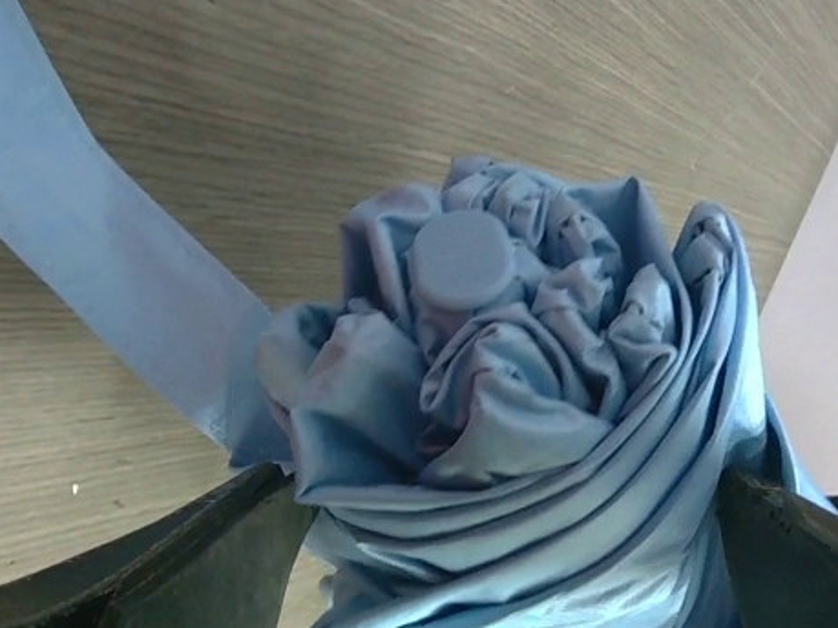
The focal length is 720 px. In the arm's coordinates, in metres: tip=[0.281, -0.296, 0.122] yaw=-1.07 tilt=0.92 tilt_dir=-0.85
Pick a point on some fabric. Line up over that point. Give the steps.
Fabric: at (517, 409)
Spot straight below the gripper: (208, 306)
Error right in the image ≈ -0.016 m (measured parallel to the ground, though from here the point appears right of the landing spot)
Error up in the image ≈ 0.039 m (measured parallel to the ground, though from here the point appears below the landing spot)
Image right, in the arm's axes = (cos(yaw), sin(yaw)) = (cos(-1.07), sin(-1.07)) = (0.480, -0.877)
Image up, in the arm's axes = (-sin(yaw), cos(yaw)) = (0.877, 0.480)
Move = error right × image right + error up × image up = -0.016 × (0.480, -0.877) + 0.039 × (0.877, 0.480) = (0.027, 0.033) m
New position = tip + move = (0.281, -0.296) + (0.027, 0.033) = (0.308, -0.263) m
Length of the move = √(0.027² + 0.033²) = 0.043 m
Lined up before the move (within 0.02 m)? 0.043 ≥ 0.02, so no
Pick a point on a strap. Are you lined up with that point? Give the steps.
Strap: at (22, 157)
Spot straight below the gripper: (208, 306)
Error right in the image ≈ -0.030 m
Error up in the image ≈ 0.053 m
Image right, in the arm's axes = (cos(yaw), sin(yaw)) = (cos(-1.07), sin(-1.07)) = (0.480, -0.877)
Image up, in the arm's axes = (-sin(yaw), cos(yaw)) = (0.877, 0.480)
Move = error right × image right + error up × image up = -0.030 × (0.480, -0.877) + 0.053 × (0.877, 0.480) = (0.032, 0.052) m
New position = tip + move = (0.281, -0.296) + (0.032, 0.052) = (0.313, -0.244) m
Length of the move = √(0.032² + 0.052²) = 0.061 m
Lined up (within 0.02 m)? 0.061 ≥ 0.02, so no
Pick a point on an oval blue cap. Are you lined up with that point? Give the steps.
Oval blue cap: at (460, 254)
Spot straight below the gripper: (208, 306)
Error right in the image ≈ -0.008 m (measured parallel to the ground, though from here the point appears right of the landing spot)
Error up in the image ≈ 0.056 m
Image right, in the arm's axes = (cos(yaw), sin(yaw)) = (cos(-1.07), sin(-1.07)) = (0.480, -0.877)
Image up, in the arm's axes = (-sin(yaw), cos(yaw)) = (0.877, 0.480)
Move = error right × image right + error up × image up = -0.008 × (0.480, -0.877) + 0.056 × (0.877, 0.480) = (0.045, 0.034) m
New position = tip + move = (0.281, -0.296) + (0.045, 0.034) = (0.326, -0.262) m
Length of the move = √(0.045² + 0.034²) = 0.056 m
Lined up (within 0.02 m)? 0.056 ≥ 0.02, so no
